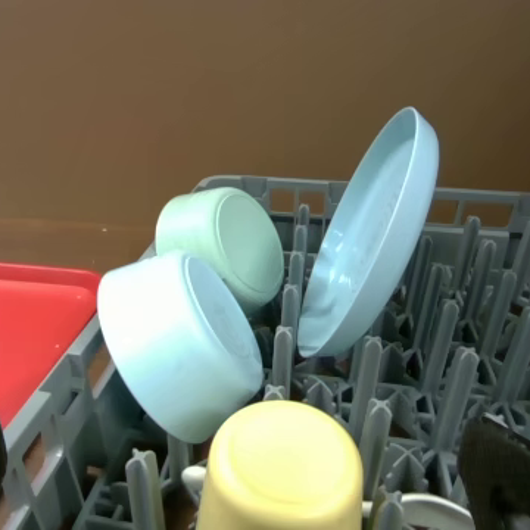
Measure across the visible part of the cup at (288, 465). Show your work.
Real size ≈ 5.7 cm
Edges: (206, 465), (361, 465)
Size in the image = 361 - 206 = 155 px
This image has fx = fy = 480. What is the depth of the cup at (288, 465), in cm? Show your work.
Distance = focal length * real size / size in the image = 480 * 5.7 / 155 = 17.7 cm
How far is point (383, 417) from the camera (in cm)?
22.9
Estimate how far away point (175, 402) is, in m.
0.24
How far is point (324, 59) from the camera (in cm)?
53.7
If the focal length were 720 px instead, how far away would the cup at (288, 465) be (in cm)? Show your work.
Distance = focal length * real size / size in the image = 720 * 5.7 / 155 = 26.5 cm
